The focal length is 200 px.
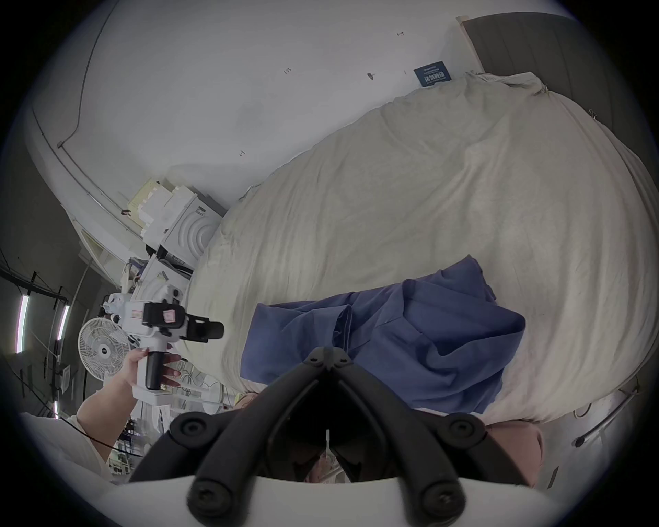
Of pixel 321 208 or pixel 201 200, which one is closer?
pixel 321 208

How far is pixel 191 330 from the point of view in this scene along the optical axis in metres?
0.263

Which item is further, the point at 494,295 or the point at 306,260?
the point at 306,260

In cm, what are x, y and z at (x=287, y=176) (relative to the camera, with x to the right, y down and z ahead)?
(-20.4, -42.4, 87.4)

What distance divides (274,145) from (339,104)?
49.7 centimetres

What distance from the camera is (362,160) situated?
19.65 inches

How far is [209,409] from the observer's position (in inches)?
40.38

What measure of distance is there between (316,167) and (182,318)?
667 millimetres

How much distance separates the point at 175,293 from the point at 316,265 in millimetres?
293

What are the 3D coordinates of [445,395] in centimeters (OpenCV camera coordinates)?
(10.6, 12.1, 13.1)

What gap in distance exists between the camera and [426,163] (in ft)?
1.104

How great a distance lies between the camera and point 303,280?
1.264 feet

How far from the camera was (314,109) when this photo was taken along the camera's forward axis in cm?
87.8

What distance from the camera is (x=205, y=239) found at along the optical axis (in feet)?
4.549

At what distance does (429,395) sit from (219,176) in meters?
1.781

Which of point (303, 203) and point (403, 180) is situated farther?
point (303, 203)

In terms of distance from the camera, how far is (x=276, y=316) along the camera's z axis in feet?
1.123

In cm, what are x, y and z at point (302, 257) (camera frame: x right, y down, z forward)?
(-6.0, -1.4, 42.6)

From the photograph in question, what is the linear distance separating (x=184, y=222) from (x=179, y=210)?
142 millimetres

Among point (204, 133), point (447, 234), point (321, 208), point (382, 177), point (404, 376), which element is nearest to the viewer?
point (404, 376)

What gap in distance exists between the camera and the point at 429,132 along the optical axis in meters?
0.383

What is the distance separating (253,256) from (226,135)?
1.080 m

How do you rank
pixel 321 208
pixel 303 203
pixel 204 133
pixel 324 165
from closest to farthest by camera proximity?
pixel 321 208 → pixel 303 203 → pixel 324 165 → pixel 204 133
